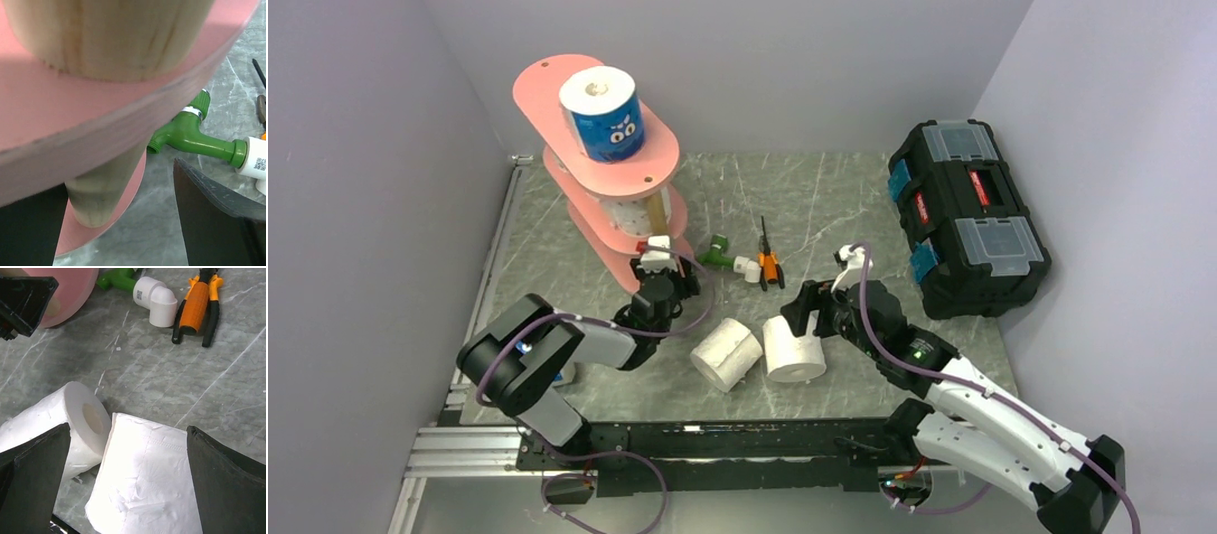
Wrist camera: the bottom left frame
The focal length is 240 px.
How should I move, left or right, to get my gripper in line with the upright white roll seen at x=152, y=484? Right, I think.
